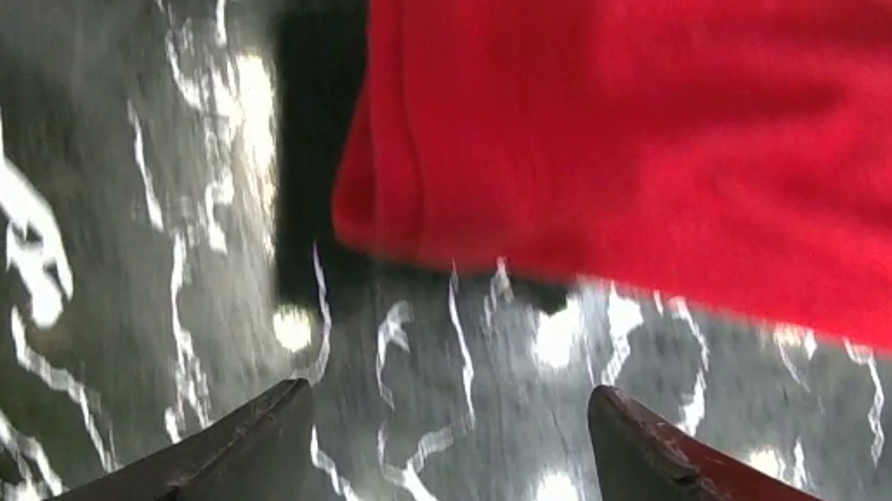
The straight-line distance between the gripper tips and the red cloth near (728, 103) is nine centimetres.
